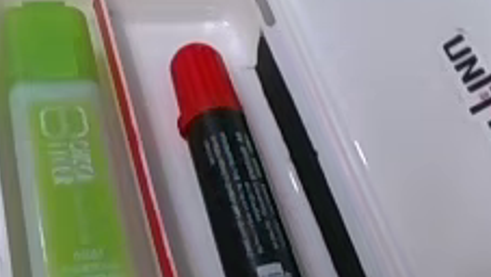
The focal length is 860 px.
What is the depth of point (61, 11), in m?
0.264
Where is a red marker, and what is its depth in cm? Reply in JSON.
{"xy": [254, 245], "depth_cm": 22.1}
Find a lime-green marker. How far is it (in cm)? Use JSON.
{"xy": [68, 169], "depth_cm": 22.7}
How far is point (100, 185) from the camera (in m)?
0.227
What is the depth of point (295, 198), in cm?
24.8
